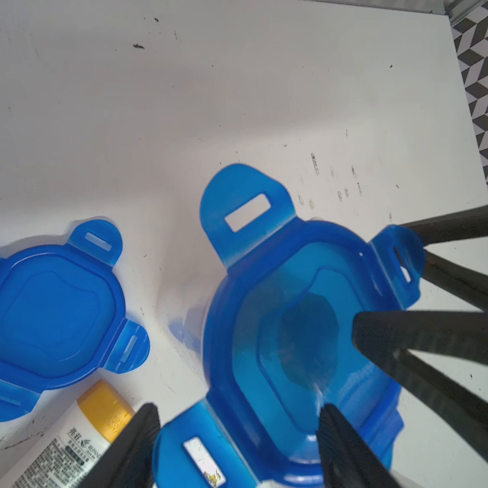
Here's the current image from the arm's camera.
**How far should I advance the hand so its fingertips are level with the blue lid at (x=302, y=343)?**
around 1.8 centimetres

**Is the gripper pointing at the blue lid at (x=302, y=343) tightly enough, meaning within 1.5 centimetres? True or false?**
false

